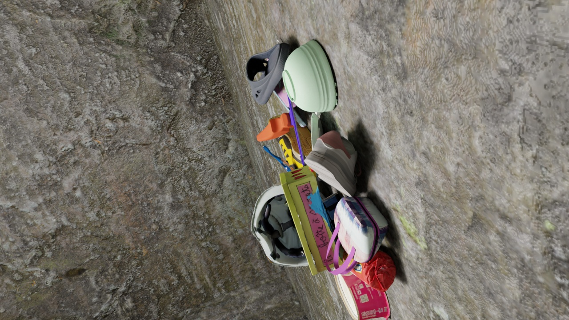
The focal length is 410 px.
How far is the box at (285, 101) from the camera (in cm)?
113.7
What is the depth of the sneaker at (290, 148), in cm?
114.3
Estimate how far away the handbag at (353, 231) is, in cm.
82.0
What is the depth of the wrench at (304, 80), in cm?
99.9
